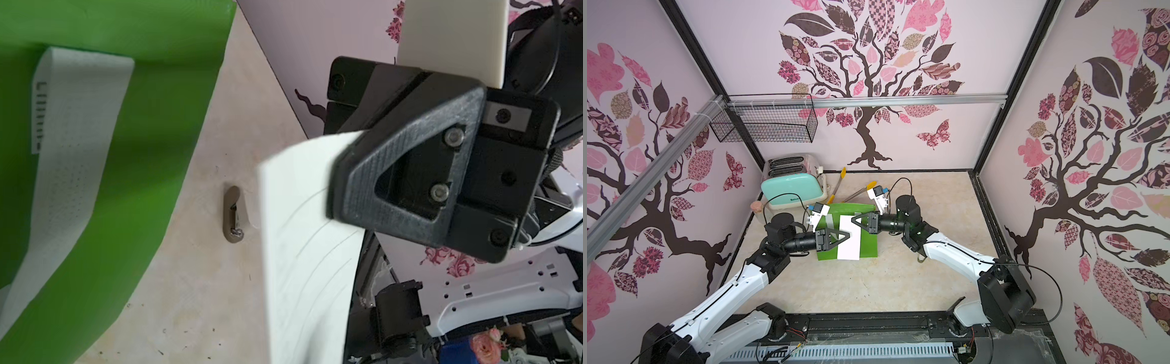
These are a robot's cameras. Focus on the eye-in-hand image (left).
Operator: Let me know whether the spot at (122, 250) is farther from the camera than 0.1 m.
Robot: Yes.
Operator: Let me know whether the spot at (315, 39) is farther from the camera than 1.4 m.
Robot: No.
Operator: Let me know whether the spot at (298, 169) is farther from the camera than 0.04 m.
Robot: Yes.
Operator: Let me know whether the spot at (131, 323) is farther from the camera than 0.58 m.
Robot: No.
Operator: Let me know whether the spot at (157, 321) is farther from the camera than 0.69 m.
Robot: No.
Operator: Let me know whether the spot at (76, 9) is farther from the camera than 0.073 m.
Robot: Yes.
